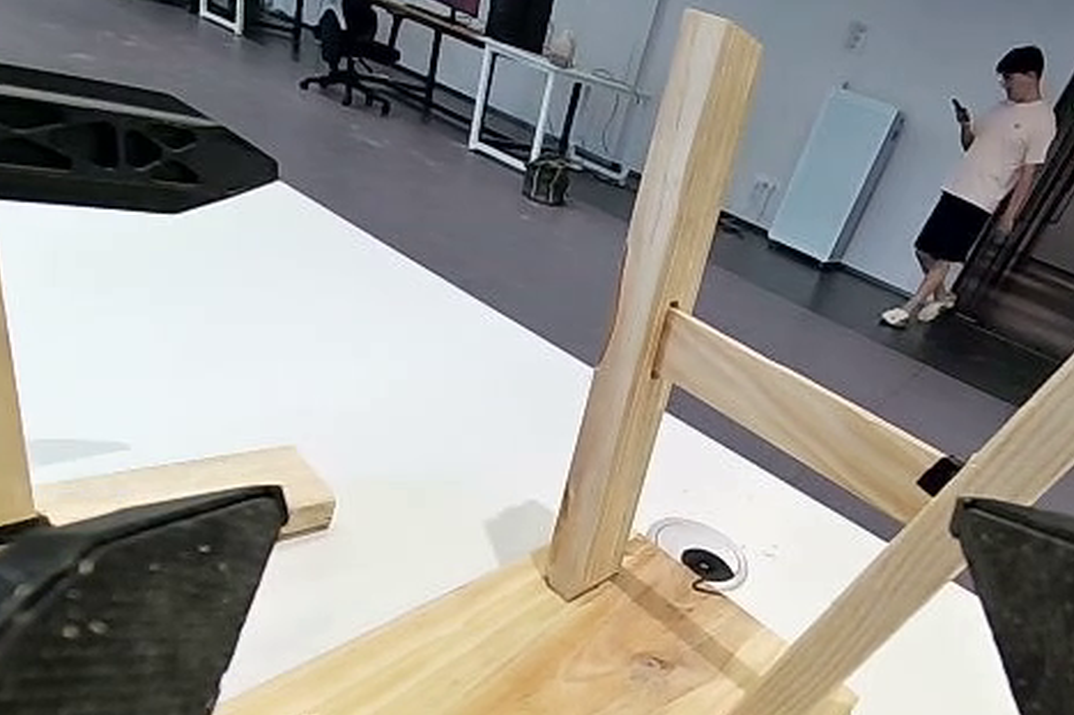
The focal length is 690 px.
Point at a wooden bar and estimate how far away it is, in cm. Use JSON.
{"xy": [854, 449], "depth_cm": 22.9}
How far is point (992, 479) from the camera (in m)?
0.192
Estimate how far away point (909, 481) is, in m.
0.220
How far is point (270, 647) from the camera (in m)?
0.244
